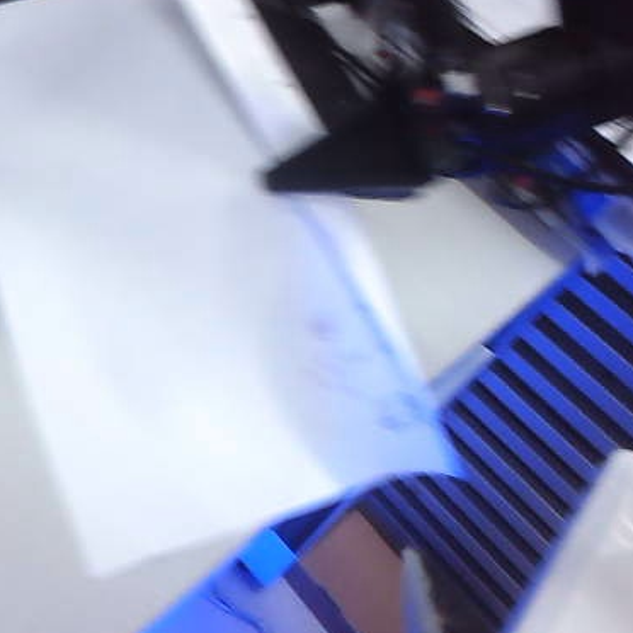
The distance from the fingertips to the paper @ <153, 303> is 28.5 cm.
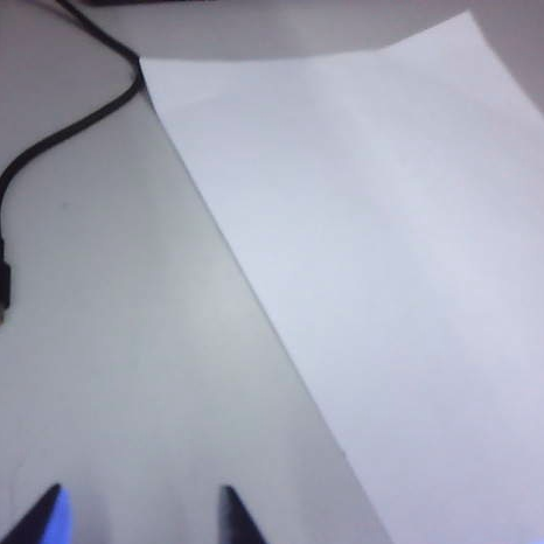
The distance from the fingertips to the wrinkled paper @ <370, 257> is 15.2 cm.
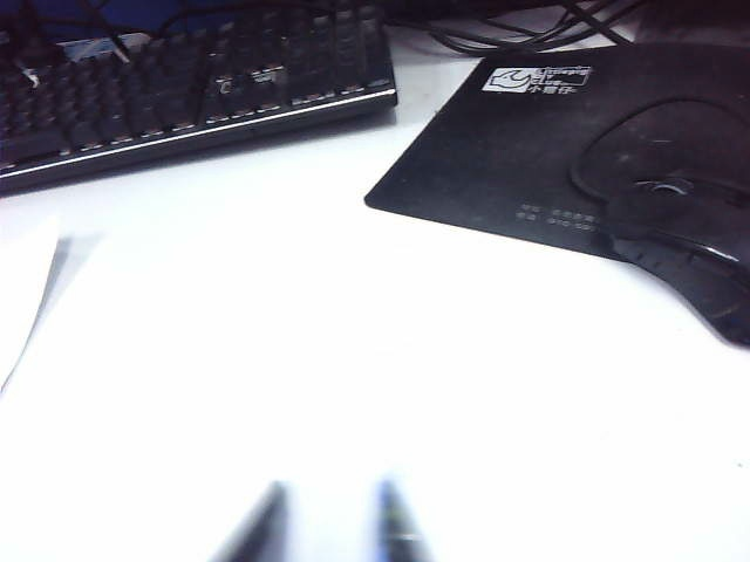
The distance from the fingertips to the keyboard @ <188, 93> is 38.3 cm.
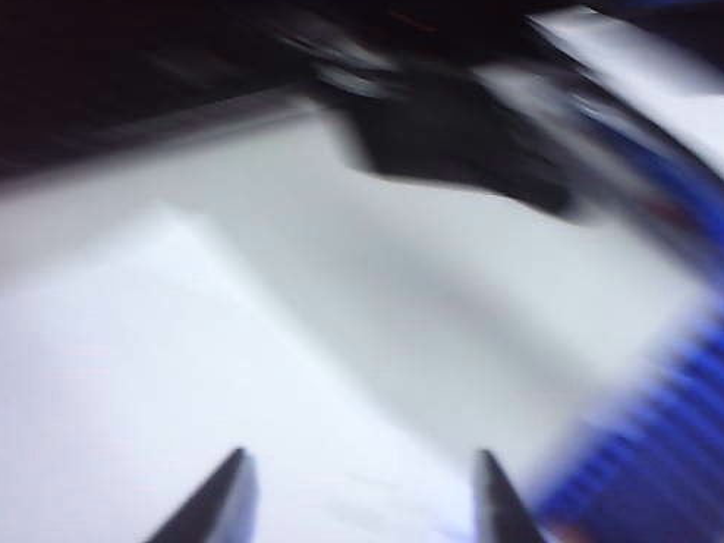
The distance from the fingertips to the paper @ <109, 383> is 29.5 cm.
